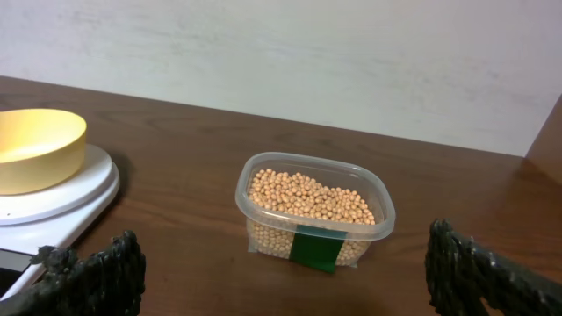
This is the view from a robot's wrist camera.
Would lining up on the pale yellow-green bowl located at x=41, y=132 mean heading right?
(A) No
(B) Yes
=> A
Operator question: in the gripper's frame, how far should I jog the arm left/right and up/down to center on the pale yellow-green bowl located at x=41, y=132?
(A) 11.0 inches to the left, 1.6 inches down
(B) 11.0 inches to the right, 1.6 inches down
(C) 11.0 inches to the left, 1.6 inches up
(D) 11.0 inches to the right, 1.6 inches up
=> A
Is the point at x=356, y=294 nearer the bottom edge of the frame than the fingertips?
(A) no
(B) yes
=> B
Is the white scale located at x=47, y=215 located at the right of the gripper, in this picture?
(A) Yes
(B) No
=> B
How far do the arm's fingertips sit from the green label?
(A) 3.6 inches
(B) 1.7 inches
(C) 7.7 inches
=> C
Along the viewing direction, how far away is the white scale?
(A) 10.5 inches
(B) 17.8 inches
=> A
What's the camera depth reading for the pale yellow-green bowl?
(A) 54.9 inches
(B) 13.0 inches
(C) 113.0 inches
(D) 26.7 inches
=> B
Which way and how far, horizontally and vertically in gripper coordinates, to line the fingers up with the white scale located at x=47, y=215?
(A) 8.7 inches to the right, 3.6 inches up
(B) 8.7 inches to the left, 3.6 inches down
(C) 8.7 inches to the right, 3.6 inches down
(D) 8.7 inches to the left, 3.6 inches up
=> B
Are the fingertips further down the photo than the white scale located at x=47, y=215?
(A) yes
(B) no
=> A
